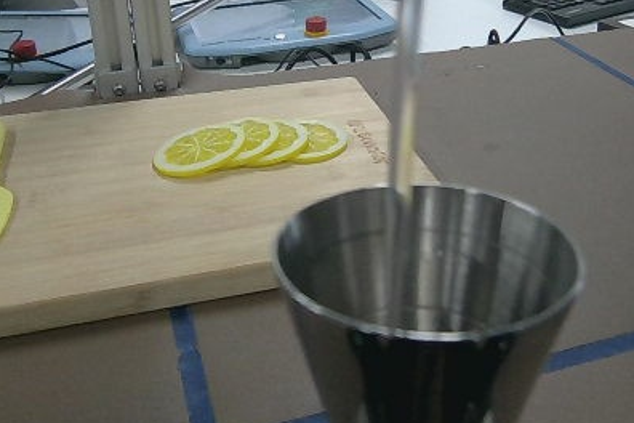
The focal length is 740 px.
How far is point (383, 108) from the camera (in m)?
0.589
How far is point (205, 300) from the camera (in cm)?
37.0
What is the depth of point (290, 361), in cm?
33.1
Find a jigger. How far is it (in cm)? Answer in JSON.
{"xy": [425, 364], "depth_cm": 9.8}
